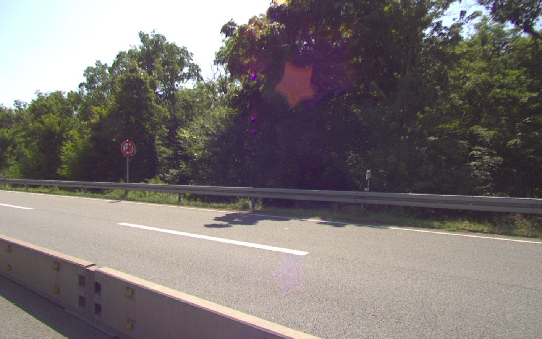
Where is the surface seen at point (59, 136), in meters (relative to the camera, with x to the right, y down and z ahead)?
(-19.51, -2.94, 34.08)

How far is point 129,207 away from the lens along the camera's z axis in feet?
48.4

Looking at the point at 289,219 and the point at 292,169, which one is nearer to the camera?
the point at 289,219

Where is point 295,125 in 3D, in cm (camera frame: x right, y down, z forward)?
(105, -187, 1676)

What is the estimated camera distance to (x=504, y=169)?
68.6ft

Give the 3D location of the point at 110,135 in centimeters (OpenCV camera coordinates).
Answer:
(-1248, -253, 2897)

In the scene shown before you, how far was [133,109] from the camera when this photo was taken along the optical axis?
96.2 ft

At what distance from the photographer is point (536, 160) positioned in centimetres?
1964

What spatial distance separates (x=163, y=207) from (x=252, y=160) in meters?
5.54

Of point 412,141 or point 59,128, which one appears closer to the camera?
point 412,141

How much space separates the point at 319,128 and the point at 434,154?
16.2ft

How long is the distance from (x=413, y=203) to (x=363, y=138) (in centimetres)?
865

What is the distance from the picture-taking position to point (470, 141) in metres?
23.3

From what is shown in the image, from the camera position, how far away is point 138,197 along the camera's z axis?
2043 centimetres

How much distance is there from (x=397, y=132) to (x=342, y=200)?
4.42 metres

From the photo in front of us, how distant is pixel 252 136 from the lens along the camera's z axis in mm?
18540

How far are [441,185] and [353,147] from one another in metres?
5.58

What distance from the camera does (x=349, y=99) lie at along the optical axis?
63.8ft

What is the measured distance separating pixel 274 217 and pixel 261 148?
745 centimetres

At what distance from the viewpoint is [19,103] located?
63.9 meters

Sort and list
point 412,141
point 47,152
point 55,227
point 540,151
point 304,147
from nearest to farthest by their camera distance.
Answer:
point 55,227, point 412,141, point 304,147, point 540,151, point 47,152

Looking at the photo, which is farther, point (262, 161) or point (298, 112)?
point (262, 161)

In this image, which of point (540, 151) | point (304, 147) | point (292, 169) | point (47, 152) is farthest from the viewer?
point (47, 152)
